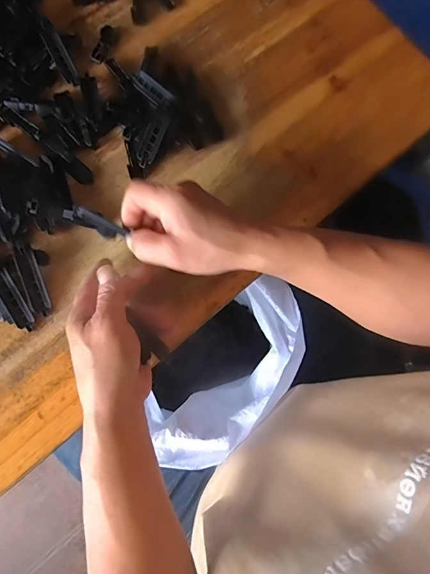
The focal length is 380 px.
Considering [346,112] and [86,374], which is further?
[346,112]

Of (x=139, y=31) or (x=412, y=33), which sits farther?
(x=412, y=33)

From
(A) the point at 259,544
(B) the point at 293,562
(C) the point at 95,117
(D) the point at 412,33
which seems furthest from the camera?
(D) the point at 412,33

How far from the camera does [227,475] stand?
0.43m

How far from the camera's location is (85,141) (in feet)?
1.36

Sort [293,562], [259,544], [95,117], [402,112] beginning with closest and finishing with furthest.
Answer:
[293,562], [259,544], [95,117], [402,112]

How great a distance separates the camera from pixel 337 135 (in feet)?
1.54

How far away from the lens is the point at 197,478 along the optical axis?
49.7 cm

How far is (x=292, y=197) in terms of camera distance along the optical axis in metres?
0.44

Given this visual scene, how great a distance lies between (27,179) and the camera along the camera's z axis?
0.39 meters

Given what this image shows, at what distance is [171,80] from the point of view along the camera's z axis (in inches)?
17.83

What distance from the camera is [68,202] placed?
0.39m

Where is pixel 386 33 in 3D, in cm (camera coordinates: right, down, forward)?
(20.7, -30.7, 47.9)

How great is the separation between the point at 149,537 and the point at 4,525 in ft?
3.06

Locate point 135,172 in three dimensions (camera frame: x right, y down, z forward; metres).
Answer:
(-0.087, -0.124, 0.412)

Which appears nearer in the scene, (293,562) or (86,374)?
(293,562)

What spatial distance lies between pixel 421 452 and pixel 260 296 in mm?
276

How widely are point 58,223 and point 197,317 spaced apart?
17.3cm

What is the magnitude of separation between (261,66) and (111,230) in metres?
0.30

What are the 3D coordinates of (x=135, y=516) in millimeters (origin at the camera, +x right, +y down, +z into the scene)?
(-62, 176, 285)

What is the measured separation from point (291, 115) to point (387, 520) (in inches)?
16.85

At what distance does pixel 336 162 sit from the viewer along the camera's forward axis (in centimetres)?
46.0

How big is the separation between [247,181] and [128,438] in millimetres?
299
